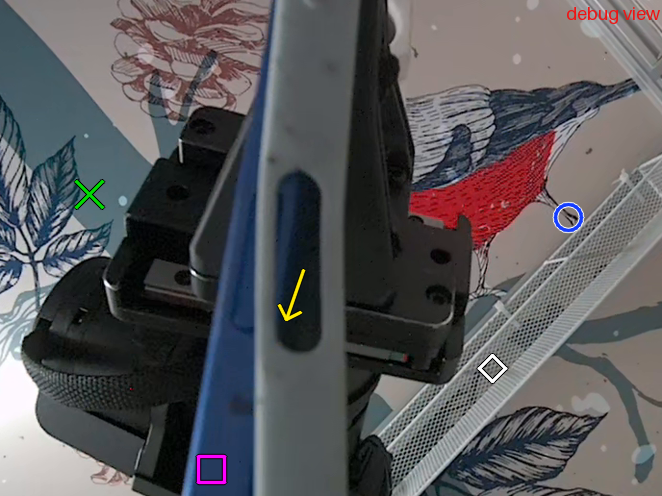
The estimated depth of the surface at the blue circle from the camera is 69.2 cm.
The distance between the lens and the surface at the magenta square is 8.2 cm.
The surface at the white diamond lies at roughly 63.2 cm from the camera.
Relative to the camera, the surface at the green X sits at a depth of 75.0 cm.
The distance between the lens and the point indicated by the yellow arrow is 8.4 cm.
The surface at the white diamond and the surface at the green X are 44.4 cm apart.
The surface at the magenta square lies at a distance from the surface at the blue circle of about 67.3 cm.
